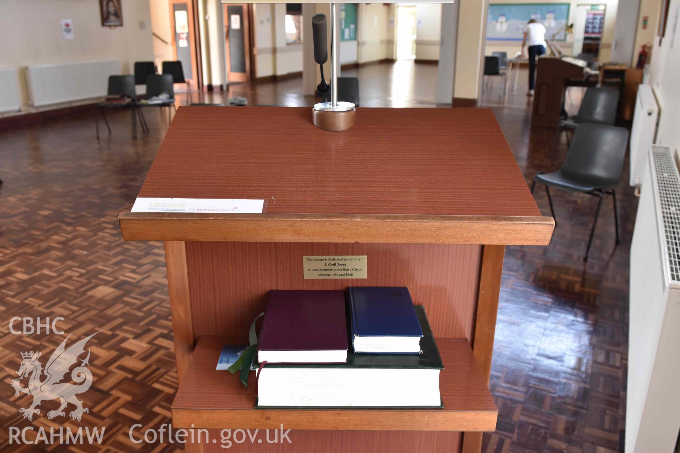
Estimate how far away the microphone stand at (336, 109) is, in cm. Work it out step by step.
Endpoints: (337, 4), (316, 126)
Real size ~ 27.5 cm
Size in pixels = sqrt((337 - 316)**2 + (126 - 4)**2) = 124 px
Focal length ~ 550 px
Distance from the camera = focal length * real size / size in pixels = 550 * 27.5 / 124 = 122.0 cm
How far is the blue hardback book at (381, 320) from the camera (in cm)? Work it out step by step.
Endpoints: (349, 322), (419, 322)
Real size ~ 14.8 cm
Size in pixels = 419 - 349 = 70 px
Distance from the camera = focal length * real size / size in pixels = 550 * 14.8 / 70 = 116.3 cm
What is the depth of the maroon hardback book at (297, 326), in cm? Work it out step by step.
Endpoints: (259, 332), (347, 332)
Real size ~ 18.6 cm
Size in pixels = 347 - 259 = 88 px
Distance from the camera = focal length * real size / size in pixels = 550 * 18.6 / 88 = 116.2 cm
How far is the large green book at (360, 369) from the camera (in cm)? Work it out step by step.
Endpoints: (263, 368), (443, 368)
Real size ~ 36.7 cm
Size in pixels = 443 - 263 = 180 px
Distance from the camera = focal length * real size / size in pixels = 550 * 36.7 / 180 = 112.1 cm
